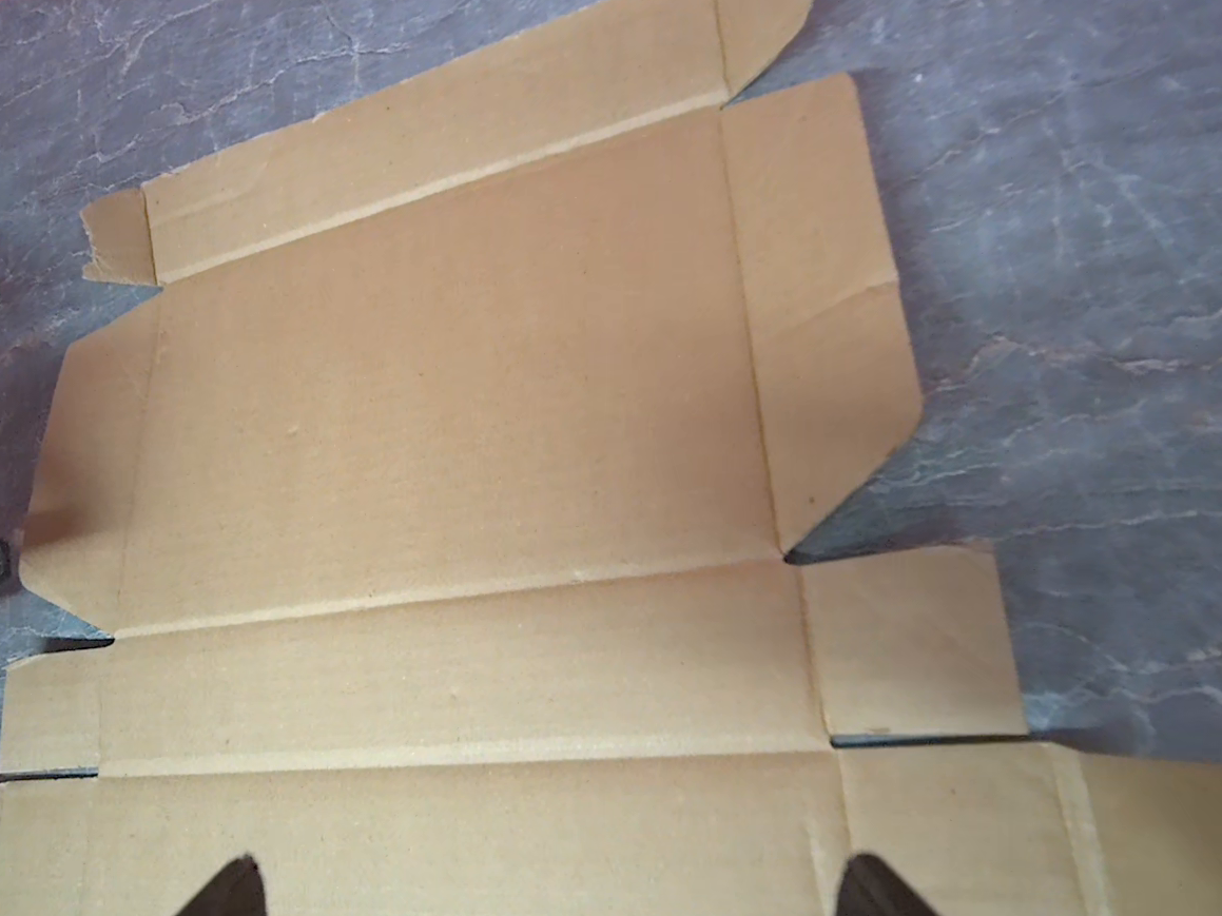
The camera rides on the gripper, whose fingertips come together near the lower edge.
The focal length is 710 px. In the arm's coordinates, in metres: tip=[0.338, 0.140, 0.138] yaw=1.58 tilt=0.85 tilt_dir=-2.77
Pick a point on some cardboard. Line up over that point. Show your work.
Cardboard: pixel (472, 423)
Spot straight below the gripper: (706, 821)
Gap right in the picture ≈ -0.076 m
Gap up in the picture ≈ 0.126 m
Picture right, in the arm's axes = (cos(yaw), sin(yaw)) = (cos(1.58), sin(1.58)) = (-0.009, 1.000)
Picture up, in the arm's axes = (-sin(yaw), cos(yaw)) = (-1.000, -0.009)
Move = gap right * picture right + gap up * picture up = -0.076 * (-0.009, 1.000) + 0.126 * (-1.000, -0.009) = (-0.125, -0.077) m
Goal = tip + move = (0.338, 0.140) + (-0.125, -0.077) = (0.213, 0.063) m
Length of the move = sqrt((-0.125)^2 + (-0.077)^2) = 0.147 m
Lined up before moving (within 0.02 m)? 0.147 >= 0.02, so no
